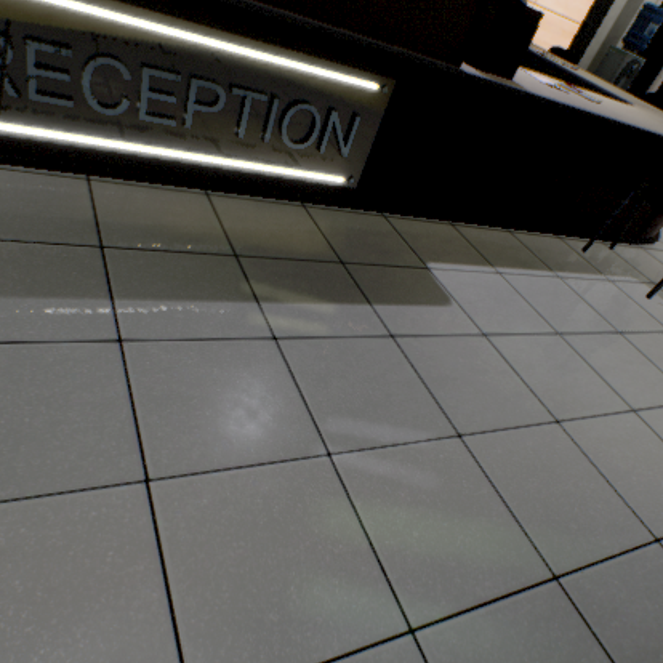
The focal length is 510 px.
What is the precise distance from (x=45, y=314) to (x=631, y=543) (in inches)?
75.6

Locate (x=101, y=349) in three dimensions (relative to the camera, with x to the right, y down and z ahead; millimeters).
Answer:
(-664, 58, 1473)

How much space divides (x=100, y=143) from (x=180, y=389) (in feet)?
4.04

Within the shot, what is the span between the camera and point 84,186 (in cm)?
213

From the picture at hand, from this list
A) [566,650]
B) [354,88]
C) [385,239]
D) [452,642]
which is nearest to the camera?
[452,642]

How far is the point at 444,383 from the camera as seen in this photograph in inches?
74.6

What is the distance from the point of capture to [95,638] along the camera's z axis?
913mm

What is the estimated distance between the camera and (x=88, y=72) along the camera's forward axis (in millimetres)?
1922

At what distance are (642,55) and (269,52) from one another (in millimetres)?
7779

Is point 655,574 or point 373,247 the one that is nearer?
point 655,574

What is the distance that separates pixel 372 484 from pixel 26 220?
1501mm

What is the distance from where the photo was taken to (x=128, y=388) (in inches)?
55.0

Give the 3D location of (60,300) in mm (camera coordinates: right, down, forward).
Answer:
(-832, -91, 1574)

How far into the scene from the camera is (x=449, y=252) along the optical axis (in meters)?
2.84

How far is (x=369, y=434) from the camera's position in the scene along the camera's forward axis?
61.5 inches

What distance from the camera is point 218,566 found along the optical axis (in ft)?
3.59

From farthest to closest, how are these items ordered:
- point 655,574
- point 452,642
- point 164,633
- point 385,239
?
point 385,239
point 655,574
point 452,642
point 164,633

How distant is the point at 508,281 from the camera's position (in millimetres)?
2808

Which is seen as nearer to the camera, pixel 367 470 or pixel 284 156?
pixel 367 470

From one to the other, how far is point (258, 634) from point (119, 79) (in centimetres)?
198

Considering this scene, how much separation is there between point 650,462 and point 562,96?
7.14ft

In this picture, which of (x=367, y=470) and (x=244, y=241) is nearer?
(x=367, y=470)

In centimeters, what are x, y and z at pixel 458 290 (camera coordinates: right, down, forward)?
(62, -19, 252)
